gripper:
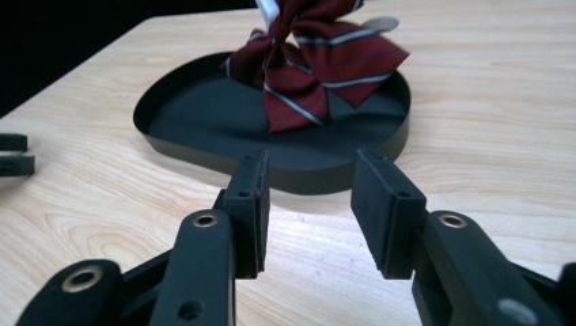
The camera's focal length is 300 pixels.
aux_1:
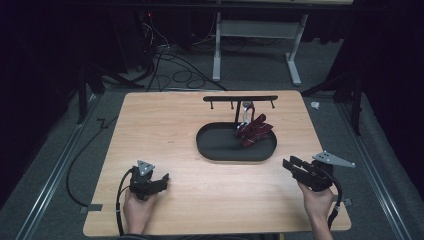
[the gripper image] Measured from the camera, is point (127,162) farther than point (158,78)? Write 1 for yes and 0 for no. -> 0
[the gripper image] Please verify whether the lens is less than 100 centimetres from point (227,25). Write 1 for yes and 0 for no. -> 1
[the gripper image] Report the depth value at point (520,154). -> 20.7 centimetres
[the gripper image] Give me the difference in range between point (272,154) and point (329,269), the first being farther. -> 8.0 centimetres
